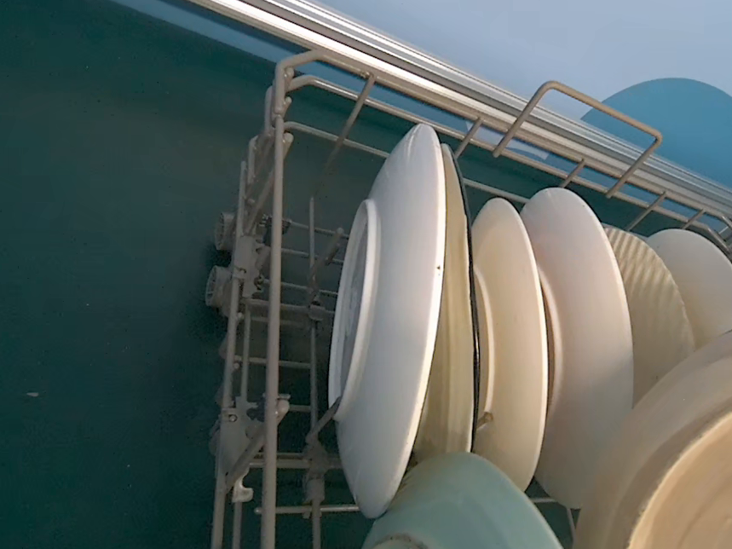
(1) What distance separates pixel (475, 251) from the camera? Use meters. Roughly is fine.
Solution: 0.33
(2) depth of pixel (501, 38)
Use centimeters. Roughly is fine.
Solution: 58
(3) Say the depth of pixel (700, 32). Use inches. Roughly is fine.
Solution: 23
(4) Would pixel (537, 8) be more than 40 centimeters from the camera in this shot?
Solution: Yes
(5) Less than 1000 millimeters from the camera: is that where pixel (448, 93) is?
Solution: Yes
